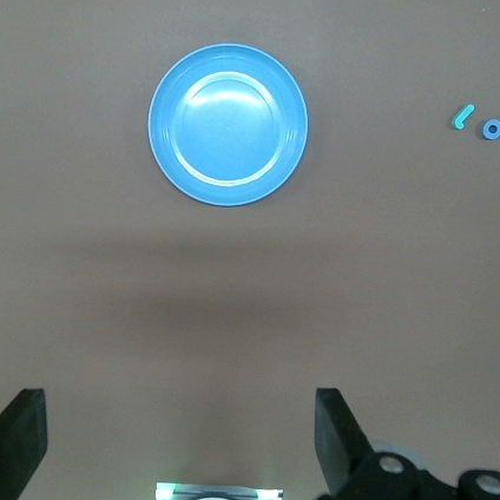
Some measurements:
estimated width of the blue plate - 8 inches
